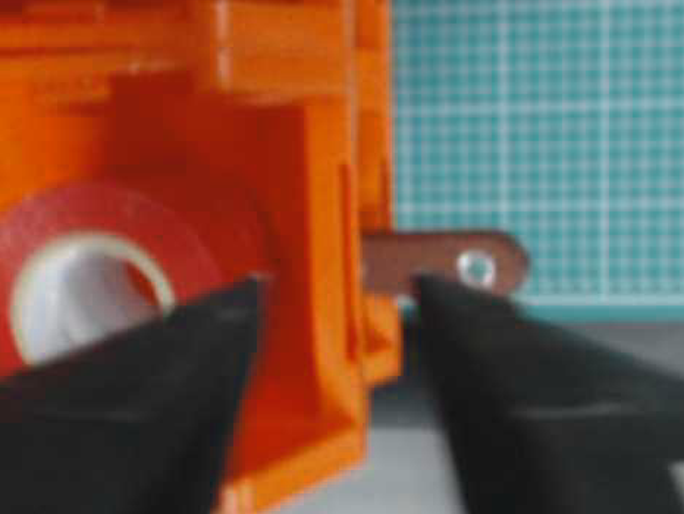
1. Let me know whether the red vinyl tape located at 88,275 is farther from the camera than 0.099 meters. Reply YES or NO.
YES
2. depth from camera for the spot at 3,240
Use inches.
8.0 inches
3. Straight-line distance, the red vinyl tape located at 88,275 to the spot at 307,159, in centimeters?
7.0 centimeters
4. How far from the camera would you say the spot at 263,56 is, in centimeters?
20.5 centimeters
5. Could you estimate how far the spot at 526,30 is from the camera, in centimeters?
46.4 centimeters
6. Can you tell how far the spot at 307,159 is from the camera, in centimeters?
25.9 centimeters
